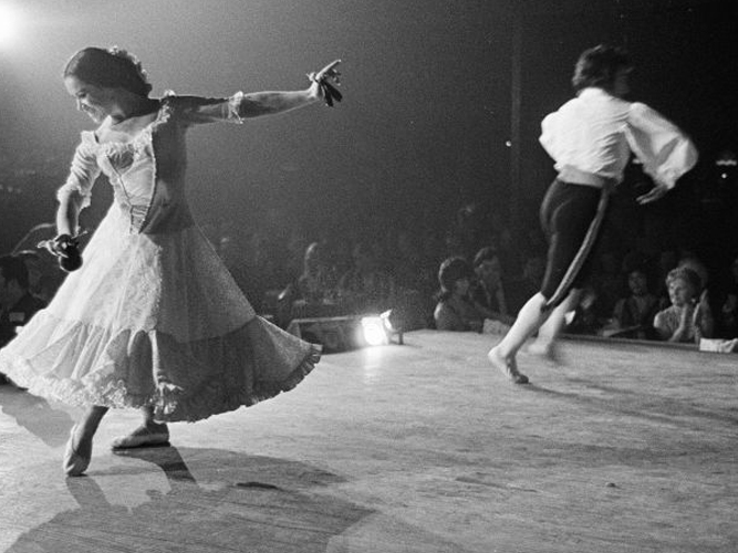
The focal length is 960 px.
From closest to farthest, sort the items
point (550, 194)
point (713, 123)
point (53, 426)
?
point (53, 426), point (550, 194), point (713, 123)

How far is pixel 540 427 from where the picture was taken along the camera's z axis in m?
4.31

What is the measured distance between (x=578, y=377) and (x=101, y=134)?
3319 millimetres

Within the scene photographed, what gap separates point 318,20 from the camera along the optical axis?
12468 millimetres

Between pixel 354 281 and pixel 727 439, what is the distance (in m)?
5.63

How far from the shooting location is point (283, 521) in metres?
2.88

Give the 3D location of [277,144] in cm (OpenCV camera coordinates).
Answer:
(-135, -194, 1407)

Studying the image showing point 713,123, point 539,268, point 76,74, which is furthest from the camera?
point 713,123

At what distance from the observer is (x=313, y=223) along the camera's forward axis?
1403 centimetres

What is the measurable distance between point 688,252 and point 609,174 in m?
4.09

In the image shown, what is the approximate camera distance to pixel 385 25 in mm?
12782

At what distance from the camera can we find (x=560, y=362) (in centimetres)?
593

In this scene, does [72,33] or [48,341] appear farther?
[72,33]

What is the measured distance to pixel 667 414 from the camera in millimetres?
4658

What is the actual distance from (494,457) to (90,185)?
186 cm

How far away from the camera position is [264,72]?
13.1 metres

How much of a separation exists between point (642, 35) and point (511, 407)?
8.61m

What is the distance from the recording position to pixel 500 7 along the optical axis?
35.4 ft

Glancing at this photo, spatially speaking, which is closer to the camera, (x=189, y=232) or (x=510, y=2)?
(x=189, y=232)

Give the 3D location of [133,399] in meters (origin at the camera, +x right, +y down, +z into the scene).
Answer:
(-0.79, 0.41, 3.19)

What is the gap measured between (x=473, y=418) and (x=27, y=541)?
7.63 feet

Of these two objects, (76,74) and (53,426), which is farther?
(53,426)

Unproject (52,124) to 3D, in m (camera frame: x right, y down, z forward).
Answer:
(-4.46, -2.15, 13.34)
